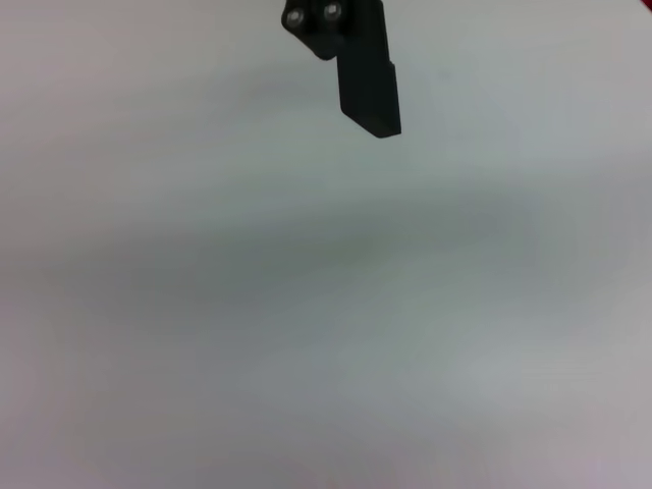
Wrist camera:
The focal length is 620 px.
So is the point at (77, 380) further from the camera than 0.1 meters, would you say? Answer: Yep
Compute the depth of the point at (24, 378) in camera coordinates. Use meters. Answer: Approx. 0.260 meters
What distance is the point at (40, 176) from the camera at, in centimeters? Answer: Approx. 33.8 centimeters
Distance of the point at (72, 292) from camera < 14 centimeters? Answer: Nope
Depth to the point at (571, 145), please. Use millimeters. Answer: Approx. 309 millimeters
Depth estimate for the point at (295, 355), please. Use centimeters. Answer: Approx. 25.2 centimeters
